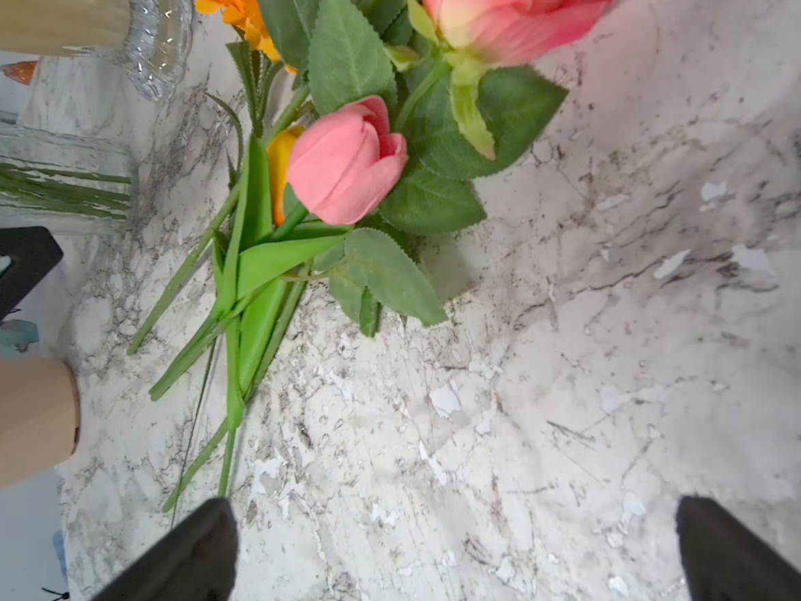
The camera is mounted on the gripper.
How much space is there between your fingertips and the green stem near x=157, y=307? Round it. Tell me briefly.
33 centimeters, roughly.

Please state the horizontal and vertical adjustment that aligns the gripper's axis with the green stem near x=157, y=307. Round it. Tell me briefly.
Go 22 centimeters to the left and 9 centimeters down.

